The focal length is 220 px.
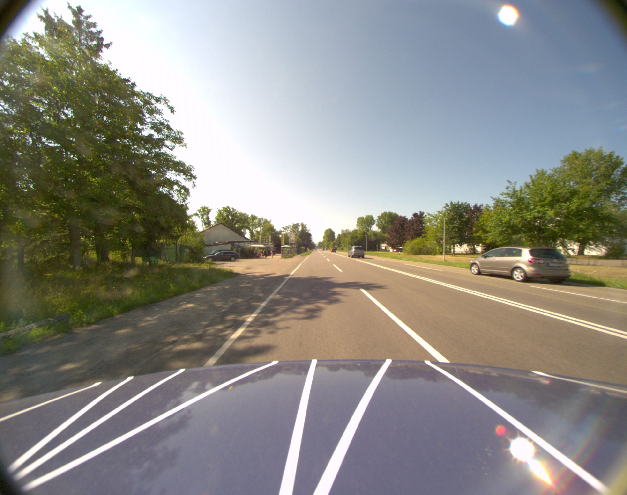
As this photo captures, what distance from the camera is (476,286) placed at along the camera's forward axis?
8631mm

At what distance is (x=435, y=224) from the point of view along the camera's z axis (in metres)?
45.4

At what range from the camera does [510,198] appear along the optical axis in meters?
20.5

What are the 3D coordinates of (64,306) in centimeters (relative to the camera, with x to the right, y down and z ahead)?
(-662, 150, 583)

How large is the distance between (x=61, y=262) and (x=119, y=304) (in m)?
9.36

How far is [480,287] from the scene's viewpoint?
8473 millimetres

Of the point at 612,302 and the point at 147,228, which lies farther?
the point at 147,228

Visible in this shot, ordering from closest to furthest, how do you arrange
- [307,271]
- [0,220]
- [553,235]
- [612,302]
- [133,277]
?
[612,302] < [0,220] < [133,277] < [307,271] < [553,235]

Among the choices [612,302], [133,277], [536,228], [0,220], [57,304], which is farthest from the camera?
[536,228]

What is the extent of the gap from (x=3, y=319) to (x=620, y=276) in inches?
654

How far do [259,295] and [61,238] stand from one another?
12635mm

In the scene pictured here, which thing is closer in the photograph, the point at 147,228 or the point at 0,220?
the point at 0,220

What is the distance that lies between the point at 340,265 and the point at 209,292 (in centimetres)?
1213

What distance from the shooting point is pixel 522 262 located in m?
9.51

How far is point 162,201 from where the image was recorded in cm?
1221

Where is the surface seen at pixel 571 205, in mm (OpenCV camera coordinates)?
(21037, -3662, 18051)

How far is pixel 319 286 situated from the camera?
9.50 m

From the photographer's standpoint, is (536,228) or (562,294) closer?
(562,294)

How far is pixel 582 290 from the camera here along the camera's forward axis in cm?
835

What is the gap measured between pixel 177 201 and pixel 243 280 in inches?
303

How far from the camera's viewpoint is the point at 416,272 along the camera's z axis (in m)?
13.6

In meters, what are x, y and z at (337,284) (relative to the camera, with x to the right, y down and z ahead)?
(1.02, 1.54, 9.85)

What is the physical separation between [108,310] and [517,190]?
32047mm
